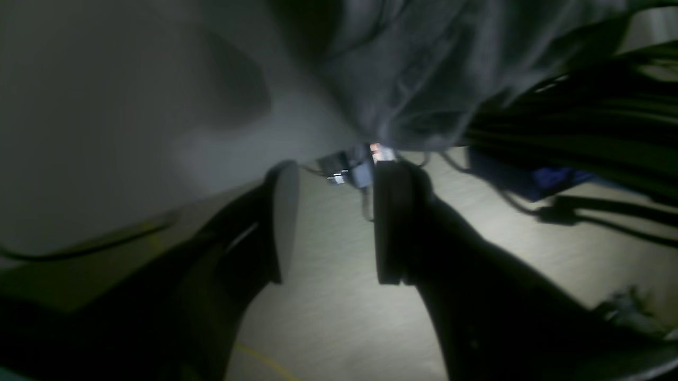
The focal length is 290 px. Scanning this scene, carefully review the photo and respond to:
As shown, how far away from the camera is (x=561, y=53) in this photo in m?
0.17

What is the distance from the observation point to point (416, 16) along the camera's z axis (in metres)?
0.15

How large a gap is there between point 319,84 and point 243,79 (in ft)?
0.13

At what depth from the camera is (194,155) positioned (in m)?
0.16

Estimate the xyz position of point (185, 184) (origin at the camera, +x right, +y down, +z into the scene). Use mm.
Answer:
(-90, -5, 163)

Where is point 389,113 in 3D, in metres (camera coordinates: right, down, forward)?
(0.026, -0.046, 0.165)

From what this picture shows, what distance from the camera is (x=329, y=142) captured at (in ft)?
0.56

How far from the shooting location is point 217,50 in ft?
0.47

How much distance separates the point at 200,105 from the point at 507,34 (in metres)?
0.17

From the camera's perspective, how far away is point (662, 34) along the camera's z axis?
0.19 m

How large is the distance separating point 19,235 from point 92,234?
1.43 inches

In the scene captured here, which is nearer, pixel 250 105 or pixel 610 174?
pixel 250 105

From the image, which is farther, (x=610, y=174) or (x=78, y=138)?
(x=610, y=174)

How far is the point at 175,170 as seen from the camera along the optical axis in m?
0.16

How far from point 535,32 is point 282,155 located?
0.15 metres

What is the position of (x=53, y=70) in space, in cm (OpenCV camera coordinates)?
(-13.7, -5.8, 13.2)

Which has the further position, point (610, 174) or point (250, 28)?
point (610, 174)

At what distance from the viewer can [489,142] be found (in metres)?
0.37

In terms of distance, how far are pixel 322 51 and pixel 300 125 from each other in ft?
0.13

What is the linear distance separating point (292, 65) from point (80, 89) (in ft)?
0.34

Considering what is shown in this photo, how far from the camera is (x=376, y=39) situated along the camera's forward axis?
150 millimetres
